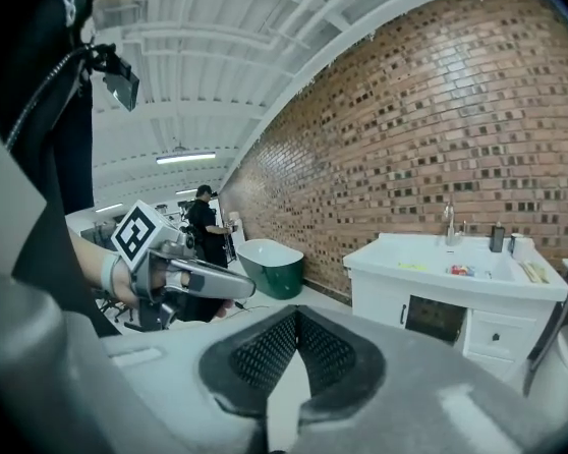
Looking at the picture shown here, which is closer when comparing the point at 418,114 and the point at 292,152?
the point at 418,114

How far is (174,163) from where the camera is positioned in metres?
3.26

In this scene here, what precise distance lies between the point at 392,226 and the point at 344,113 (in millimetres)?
1001

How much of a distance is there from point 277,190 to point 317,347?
2205mm

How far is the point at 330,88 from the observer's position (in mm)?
1095

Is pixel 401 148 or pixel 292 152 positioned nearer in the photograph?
pixel 401 148

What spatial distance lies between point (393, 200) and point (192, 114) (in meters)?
2.63

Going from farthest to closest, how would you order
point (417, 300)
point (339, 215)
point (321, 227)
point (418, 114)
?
point (321, 227)
point (339, 215)
point (418, 114)
point (417, 300)

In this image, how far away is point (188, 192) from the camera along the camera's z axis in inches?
190.78

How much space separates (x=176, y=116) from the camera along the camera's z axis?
1670mm

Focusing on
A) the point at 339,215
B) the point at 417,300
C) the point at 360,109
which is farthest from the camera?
the point at 339,215

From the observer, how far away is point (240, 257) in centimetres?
207.5

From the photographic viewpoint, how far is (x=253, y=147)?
2579 mm

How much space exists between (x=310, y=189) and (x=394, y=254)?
1.06m

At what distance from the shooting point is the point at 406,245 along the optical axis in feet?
2.68

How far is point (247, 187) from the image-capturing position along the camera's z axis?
3.15 metres

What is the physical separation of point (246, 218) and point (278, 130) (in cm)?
215.7

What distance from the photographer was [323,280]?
1.72 metres

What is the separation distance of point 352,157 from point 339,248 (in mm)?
848

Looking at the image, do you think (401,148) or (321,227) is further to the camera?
(321,227)

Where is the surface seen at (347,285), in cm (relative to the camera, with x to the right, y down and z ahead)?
(63.6, 59.3, 141.5)

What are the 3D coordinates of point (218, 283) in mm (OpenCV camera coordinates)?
(-77, 66, 168)

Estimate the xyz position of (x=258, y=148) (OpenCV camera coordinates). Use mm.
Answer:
(-455, -1343, 2462)
